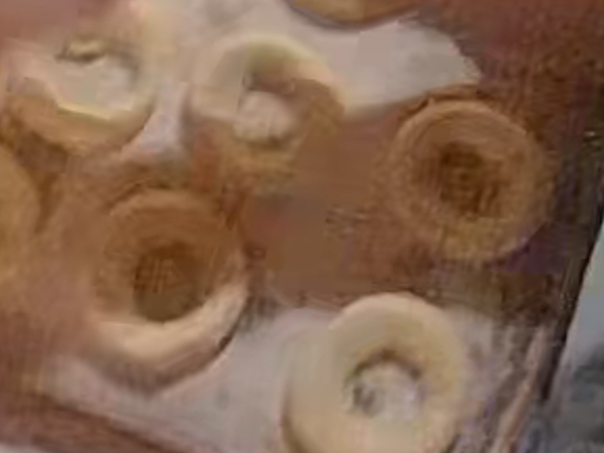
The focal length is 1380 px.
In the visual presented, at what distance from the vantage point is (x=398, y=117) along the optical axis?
56.0 centimetres

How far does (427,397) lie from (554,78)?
139 millimetres

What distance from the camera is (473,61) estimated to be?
56.5cm

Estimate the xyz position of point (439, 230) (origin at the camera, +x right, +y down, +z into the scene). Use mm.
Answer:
(53, 1, 549)

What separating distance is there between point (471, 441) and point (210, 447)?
0.099m

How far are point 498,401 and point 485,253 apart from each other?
0.057 meters

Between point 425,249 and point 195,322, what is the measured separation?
94 millimetres

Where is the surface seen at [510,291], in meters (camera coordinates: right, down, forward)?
(0.080, 0.025, 0.550)

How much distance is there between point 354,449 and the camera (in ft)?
1.722

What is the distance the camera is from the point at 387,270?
544mm

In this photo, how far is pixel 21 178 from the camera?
540mm

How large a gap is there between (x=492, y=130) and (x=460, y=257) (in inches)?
2.13

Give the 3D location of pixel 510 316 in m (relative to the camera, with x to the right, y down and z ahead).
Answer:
(0.080, 0.034, 0.549)

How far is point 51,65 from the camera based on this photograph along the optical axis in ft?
1.800

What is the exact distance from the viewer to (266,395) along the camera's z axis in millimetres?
531

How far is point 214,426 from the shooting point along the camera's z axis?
530 millimetres

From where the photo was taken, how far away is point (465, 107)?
563mm

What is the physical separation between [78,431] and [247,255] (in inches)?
3.68
